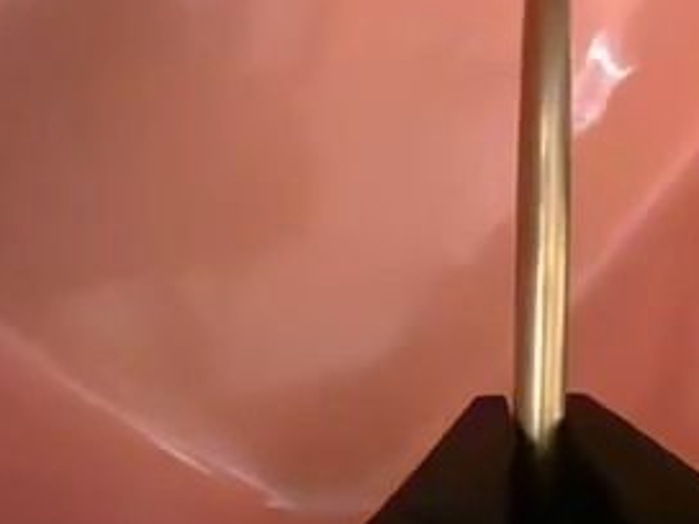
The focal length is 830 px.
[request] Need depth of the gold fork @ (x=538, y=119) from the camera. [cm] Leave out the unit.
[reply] 10.5
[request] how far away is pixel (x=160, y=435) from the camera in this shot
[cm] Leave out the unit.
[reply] 15.8
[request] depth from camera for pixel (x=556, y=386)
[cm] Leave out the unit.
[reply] 9.5
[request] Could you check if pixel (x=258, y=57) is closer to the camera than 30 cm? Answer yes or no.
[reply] yes
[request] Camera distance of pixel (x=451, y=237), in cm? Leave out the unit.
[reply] 16.4
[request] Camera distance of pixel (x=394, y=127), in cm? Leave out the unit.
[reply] 15.3
